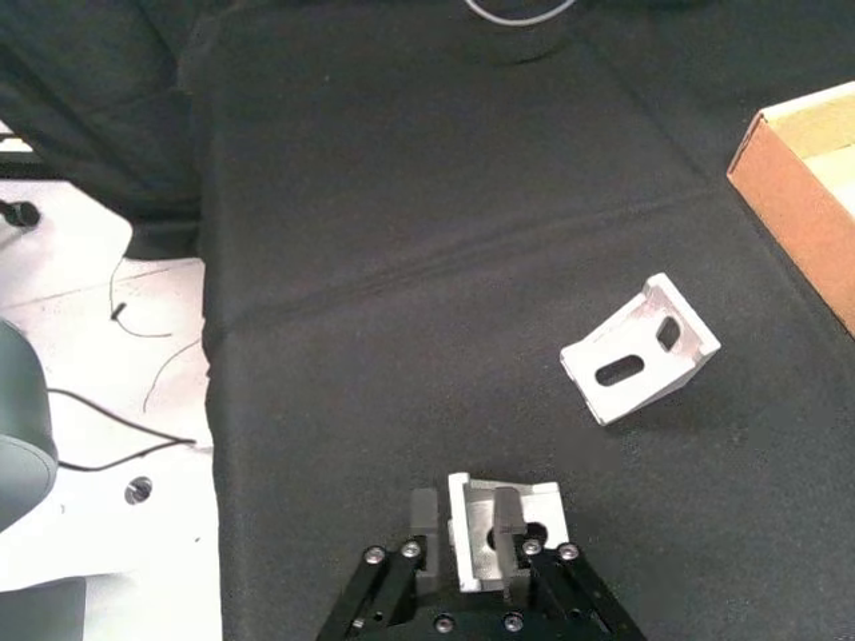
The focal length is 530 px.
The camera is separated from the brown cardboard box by 22 centimeters.
